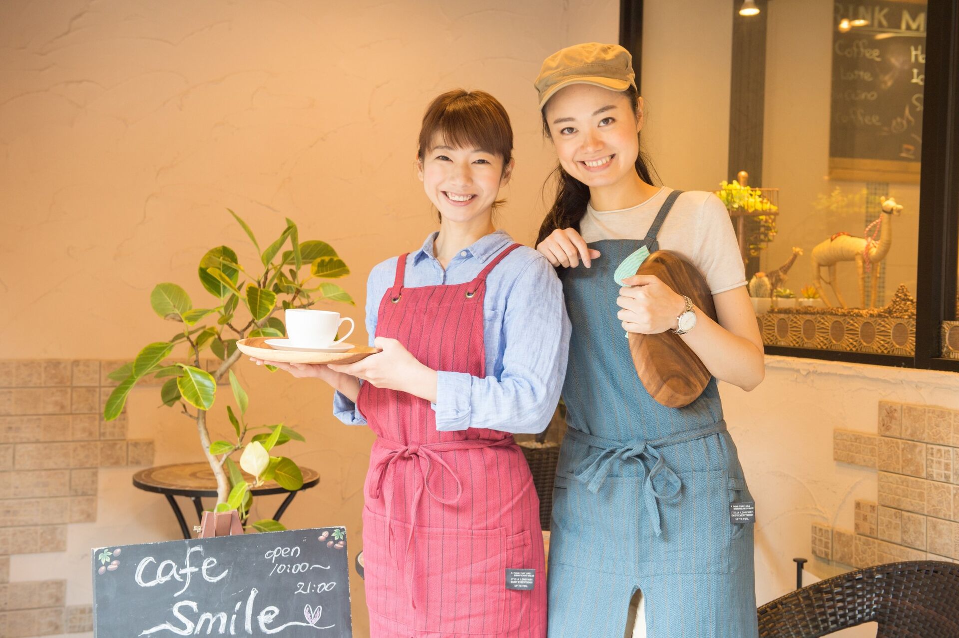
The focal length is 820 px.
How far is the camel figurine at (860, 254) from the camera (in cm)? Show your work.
Edge pixels: (891, 197), (861, 308)
Real size ≈ 32.2 cm
Size in pixels = √((891 − 861)² + (308 − 197)²) = 115 px
Distance from the camera = focal length × real size / size in pixels = 820 × 32.2 / 115 = 229.6 cm
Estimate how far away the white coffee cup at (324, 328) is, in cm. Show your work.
Edge pixels: (285, 326), (354, 329)
Real size ≈ 10.3 cm
Size in pixels = √((354 − 285)² + (329 − 326)²) = 69 px
Distance from the camera = focal length × real size / size in pixels = 820 × 10.3 / 69 = 122.4 cm
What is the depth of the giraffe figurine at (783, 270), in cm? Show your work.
Edge pixels: (769, 283), (803, 250)
Real size ≈ 15.0 cm
Size in pixels = √((803 − 769)² + (283 − 250)²) = 47 px
Distance from the camera = focal length × real size / size in pixels = 820 × 15.0 / 47 = 261.7 cm
